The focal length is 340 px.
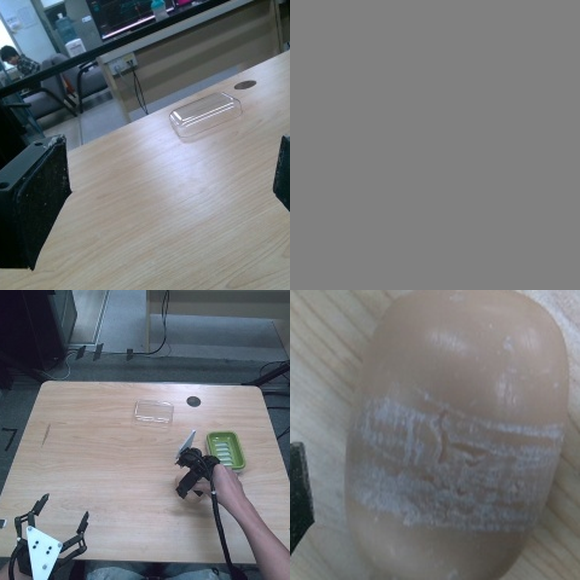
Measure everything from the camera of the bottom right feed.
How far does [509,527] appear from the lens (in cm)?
7.8

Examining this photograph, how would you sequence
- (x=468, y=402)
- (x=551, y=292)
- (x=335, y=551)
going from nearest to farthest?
(x=468, y=402)
(x=551, y=292)
(x=335, y=551)

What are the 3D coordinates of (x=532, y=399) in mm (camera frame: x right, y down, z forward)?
(21, -8, 72)

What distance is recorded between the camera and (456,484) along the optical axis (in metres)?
0.075

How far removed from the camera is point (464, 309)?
0.071m

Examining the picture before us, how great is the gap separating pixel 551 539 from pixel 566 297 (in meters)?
0.079

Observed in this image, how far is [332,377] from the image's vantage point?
0.108 meters

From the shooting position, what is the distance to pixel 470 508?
0.251 feet

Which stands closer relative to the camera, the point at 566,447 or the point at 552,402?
the point at 552,402

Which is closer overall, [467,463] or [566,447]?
[467,463]

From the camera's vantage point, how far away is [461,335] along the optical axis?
70mm

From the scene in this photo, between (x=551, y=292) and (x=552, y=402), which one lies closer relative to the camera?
(x=552, y=402)

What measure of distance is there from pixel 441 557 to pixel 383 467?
0.026 meters

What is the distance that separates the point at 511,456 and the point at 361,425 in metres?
0.034

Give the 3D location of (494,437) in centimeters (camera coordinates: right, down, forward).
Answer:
(1.3, 0.1, 7.2)

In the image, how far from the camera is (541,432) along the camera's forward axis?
0.074 m

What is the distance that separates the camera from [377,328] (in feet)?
0.267

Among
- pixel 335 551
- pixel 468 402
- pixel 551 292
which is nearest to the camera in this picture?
pixel 468 402

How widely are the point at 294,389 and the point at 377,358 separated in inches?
1.82

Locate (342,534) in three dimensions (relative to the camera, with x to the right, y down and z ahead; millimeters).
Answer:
(-33, 36, 123)

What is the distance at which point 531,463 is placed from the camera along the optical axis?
75 mm

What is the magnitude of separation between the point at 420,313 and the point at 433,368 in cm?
1.3
